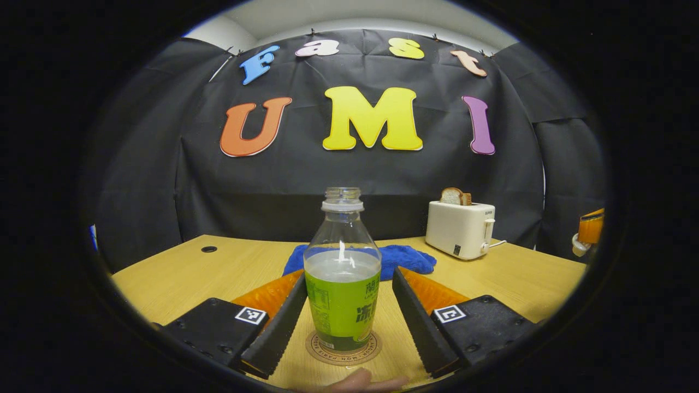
Compared with the surface at (x=267, y=296), the surface at (x=454, y=247) is farther from the lens by 0.27 m.
Compared with the surface at (x=448, y=315), the surface at (x=273, y=177) is farther from the lens by 0.42 m.
The estimated depth of the surface at (x=205, y=171) from the camera is 0.46 m.
